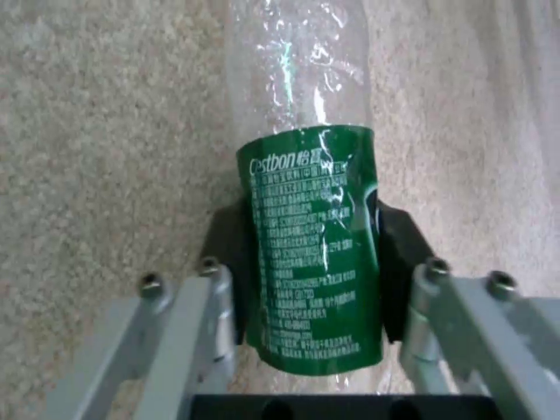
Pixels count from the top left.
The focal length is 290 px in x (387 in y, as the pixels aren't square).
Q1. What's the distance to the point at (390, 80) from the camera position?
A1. 18.7 centimeters

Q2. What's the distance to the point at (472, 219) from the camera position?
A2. 25.0 centimeters

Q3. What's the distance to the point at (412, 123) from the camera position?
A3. 19.7 centimeters

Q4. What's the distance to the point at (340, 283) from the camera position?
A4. 9.2 centimeters

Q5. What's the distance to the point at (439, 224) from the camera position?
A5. 21.7 centimeters

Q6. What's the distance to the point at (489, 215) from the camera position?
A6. 27.2 centimeters

